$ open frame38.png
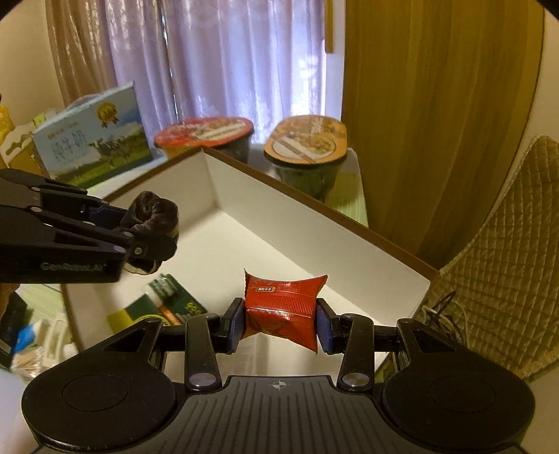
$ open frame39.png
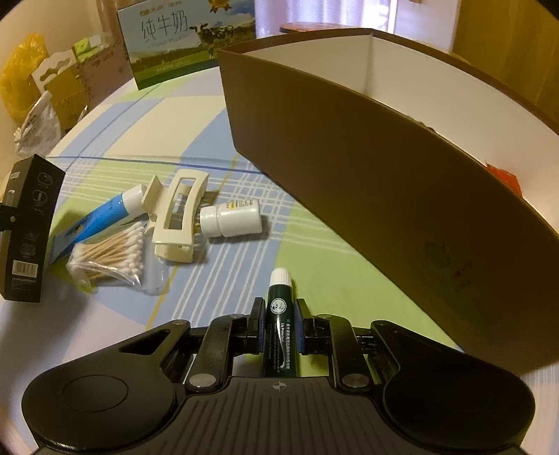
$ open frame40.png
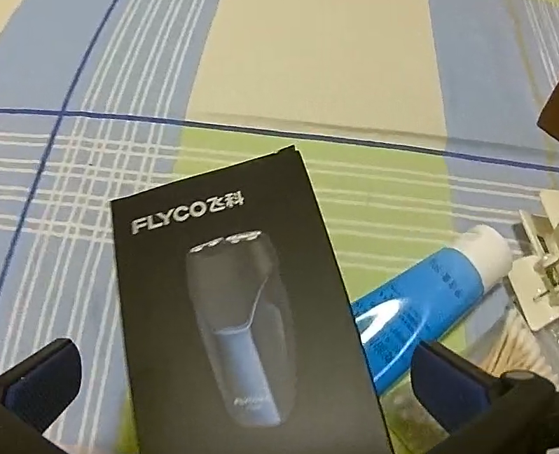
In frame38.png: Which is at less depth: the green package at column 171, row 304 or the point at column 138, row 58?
green package at column 171, row 304

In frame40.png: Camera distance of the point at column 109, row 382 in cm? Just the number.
20.8

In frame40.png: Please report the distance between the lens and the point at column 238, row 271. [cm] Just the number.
18.2

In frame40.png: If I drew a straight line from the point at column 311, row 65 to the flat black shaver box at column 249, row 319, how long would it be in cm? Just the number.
18.6

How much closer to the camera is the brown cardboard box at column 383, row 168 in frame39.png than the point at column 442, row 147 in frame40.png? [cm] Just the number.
15.3

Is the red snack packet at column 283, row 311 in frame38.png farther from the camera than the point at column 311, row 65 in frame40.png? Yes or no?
no

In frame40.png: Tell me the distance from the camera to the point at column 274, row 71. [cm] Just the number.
30.1

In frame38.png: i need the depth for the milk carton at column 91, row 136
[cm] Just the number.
44.8

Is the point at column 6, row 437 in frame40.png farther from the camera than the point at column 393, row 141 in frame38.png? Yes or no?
no

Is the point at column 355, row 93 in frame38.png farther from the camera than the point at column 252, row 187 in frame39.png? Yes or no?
yes

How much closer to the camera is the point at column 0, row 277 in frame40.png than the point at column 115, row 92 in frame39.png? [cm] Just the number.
23.2

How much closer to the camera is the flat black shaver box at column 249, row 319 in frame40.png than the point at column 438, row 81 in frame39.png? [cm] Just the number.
6.9

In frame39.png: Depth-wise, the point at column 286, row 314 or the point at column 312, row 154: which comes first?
point at column 286, row 314

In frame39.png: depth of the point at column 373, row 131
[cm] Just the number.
11.8

